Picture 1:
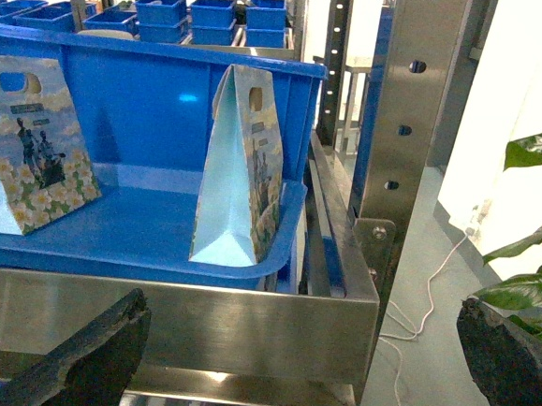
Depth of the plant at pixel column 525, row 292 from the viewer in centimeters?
96.1 centimeters

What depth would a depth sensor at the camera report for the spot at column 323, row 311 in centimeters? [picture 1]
24.4 centimeters

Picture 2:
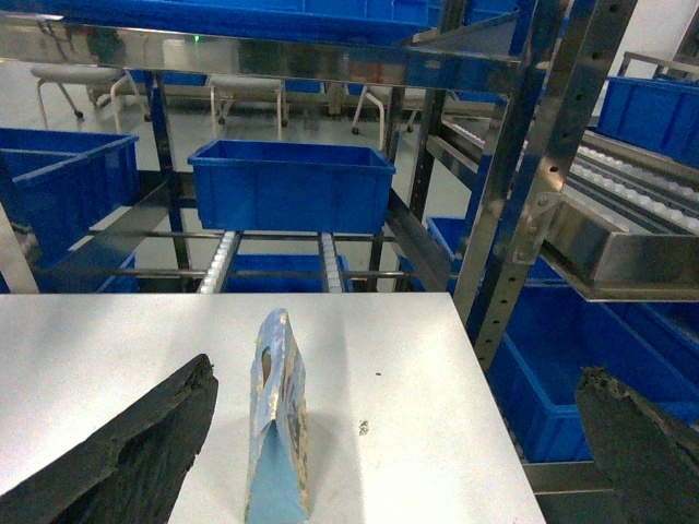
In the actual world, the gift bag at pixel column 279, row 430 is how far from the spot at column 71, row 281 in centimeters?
60.0 centimeters

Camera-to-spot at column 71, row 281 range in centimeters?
73.1 centimeters

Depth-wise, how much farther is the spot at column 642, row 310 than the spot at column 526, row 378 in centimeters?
24.3 centimeters

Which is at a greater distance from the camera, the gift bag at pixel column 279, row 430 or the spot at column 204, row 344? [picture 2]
the spot at column 204, row 344

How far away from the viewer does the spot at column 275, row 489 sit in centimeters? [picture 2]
34.6 centimeters

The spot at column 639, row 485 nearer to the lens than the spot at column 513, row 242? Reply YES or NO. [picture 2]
YES

